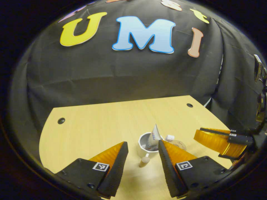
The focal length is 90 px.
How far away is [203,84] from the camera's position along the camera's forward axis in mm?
671

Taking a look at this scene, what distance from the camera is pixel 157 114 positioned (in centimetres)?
51.6

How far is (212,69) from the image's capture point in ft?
1.91

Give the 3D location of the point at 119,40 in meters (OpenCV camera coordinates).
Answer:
(-0.099, -0.419, 0.431)

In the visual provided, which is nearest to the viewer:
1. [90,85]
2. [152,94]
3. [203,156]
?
[203,156]

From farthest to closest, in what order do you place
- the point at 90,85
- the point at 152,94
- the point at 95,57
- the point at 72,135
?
1. the point at 152,94
2. the point at 90,85
3. the point at 95,57
4. the point at 72,135

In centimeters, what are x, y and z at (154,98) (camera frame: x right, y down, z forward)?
(16.6, -1.7, 68.9)

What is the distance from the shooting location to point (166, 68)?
56.9 centimetres

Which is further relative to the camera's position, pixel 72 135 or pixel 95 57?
pixel 95 57

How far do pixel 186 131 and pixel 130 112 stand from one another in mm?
342

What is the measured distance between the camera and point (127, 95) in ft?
2.06

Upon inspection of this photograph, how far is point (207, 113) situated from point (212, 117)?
5.8 centimetres

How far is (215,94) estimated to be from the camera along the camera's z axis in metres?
0.65

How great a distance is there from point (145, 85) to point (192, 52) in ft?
1.70

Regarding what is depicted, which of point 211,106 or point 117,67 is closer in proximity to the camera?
point 117,67

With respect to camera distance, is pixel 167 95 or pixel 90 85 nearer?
pixel 90 85

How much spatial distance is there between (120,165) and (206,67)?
97.3 cm

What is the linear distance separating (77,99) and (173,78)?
75.1 cm

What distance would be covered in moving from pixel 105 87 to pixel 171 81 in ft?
1.62

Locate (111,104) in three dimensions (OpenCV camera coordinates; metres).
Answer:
(-0.153, 0.031, 0.607)

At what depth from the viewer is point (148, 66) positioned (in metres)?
0.55

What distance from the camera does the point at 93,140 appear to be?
0.32m

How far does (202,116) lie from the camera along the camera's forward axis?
0.47m
